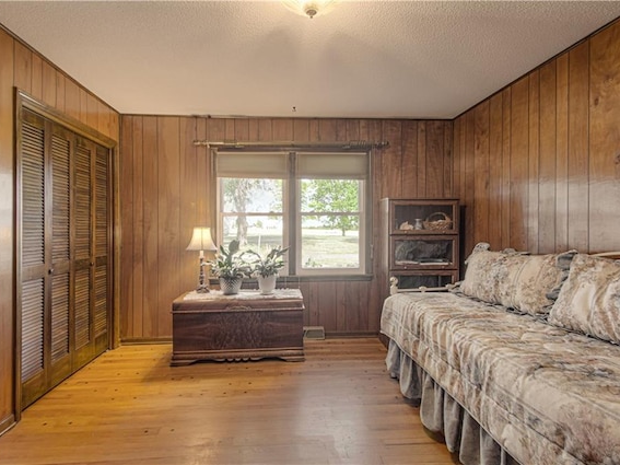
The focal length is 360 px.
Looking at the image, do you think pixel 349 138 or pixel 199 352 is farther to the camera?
pixel 349 138

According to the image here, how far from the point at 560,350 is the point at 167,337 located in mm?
3514

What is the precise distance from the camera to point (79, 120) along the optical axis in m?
3.00

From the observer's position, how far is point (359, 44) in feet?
7.83

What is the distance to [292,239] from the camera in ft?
13.1

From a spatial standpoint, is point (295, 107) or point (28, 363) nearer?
point (28, 363)

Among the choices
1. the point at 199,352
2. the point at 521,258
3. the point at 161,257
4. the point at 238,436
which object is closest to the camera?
the point at 238,436

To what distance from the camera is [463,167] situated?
3.86 meters

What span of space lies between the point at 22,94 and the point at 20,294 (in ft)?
4.29

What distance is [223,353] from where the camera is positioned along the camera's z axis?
3.23 meters

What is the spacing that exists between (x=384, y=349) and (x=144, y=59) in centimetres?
327

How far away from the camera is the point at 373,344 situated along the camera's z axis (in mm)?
3763

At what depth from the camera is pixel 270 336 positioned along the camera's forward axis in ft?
10.8

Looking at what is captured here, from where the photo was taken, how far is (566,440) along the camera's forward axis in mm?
1172

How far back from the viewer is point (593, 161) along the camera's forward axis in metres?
2.28

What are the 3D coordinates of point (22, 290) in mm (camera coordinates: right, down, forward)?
(-1923, 388, 2369)

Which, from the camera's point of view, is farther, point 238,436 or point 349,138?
point 349,138

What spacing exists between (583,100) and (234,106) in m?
2.85

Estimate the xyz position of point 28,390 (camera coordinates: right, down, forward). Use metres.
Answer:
(-1.95, 1.09, 2.46)

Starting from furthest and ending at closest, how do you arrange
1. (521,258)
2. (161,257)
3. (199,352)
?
(161,257), (199,352), (521,258)

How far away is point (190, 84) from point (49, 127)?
3.65ft

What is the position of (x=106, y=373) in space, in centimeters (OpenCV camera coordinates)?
(-174, 121, 304)

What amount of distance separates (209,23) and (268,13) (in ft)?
1.22
